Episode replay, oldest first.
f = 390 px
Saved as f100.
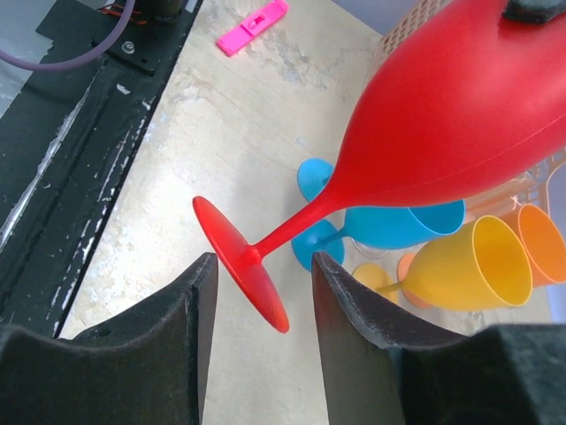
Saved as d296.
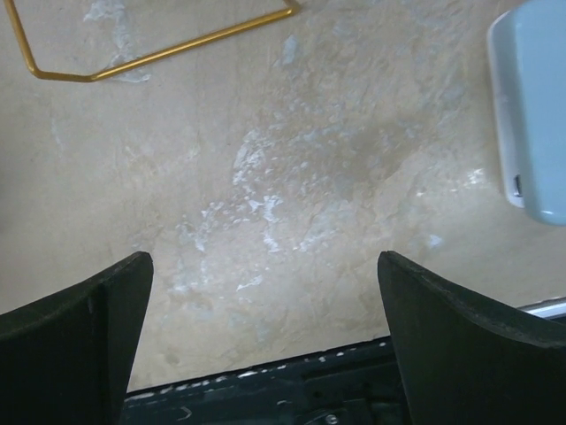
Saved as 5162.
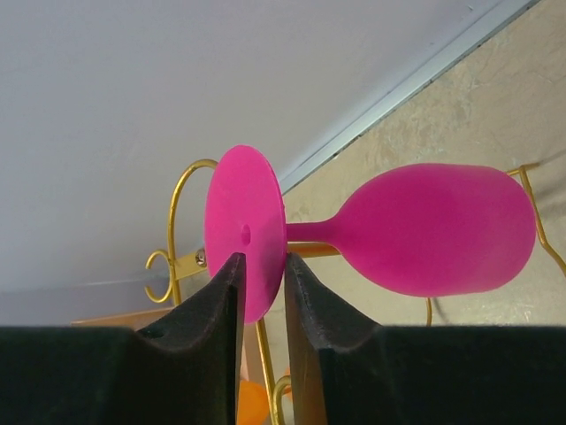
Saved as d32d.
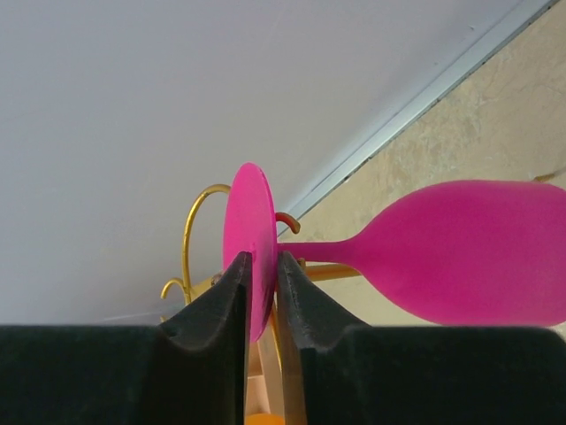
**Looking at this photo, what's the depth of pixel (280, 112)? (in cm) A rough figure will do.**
43 centimetres

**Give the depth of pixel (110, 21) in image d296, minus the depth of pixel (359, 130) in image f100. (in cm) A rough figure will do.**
8 centimetres

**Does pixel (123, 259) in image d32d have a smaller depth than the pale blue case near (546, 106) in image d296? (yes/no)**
No

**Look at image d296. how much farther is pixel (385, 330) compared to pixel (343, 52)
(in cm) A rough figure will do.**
5 centimetres

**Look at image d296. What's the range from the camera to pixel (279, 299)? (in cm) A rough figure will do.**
29 centimetres

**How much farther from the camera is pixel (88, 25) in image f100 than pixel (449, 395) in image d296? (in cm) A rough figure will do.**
31 centimetres

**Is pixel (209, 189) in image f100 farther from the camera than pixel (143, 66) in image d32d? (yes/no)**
Yes

